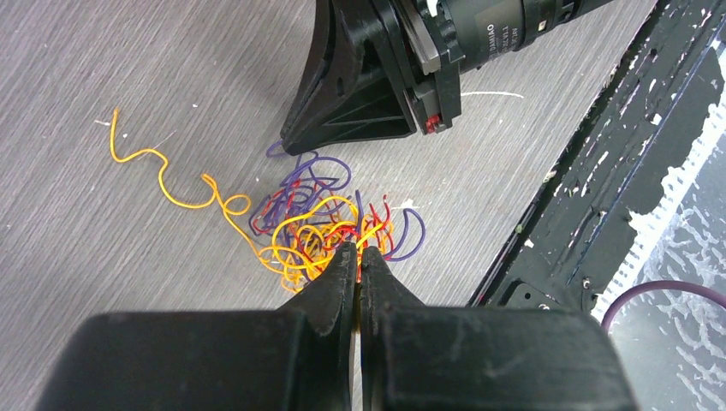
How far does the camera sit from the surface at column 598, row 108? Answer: 34.9cm
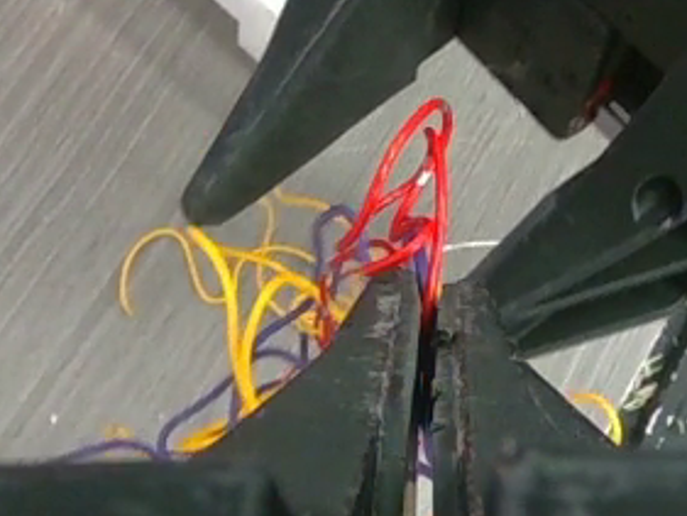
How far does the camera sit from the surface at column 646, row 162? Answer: 17.0cm
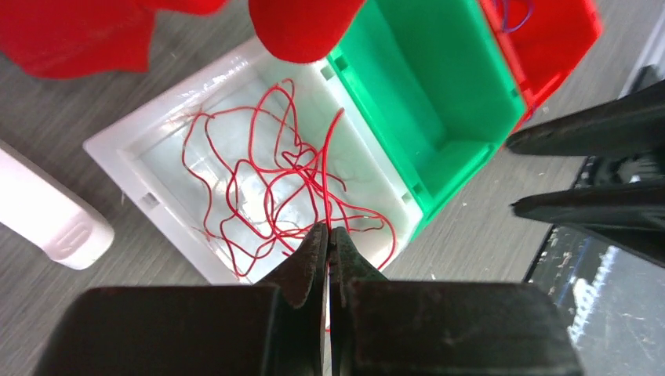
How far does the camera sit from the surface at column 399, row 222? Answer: 22.6cm
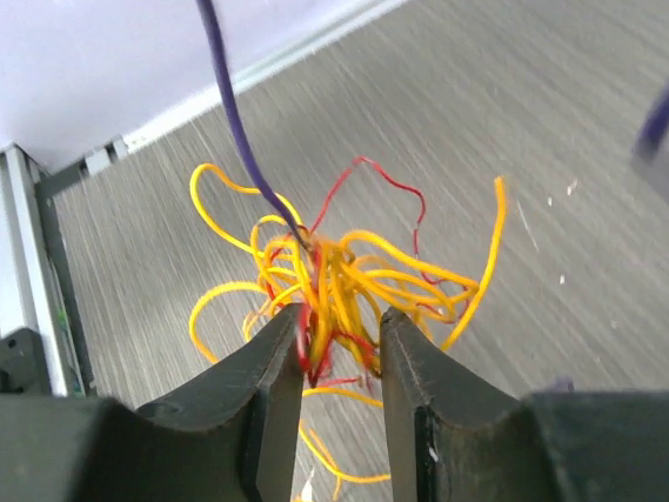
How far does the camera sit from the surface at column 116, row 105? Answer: 50.7cm
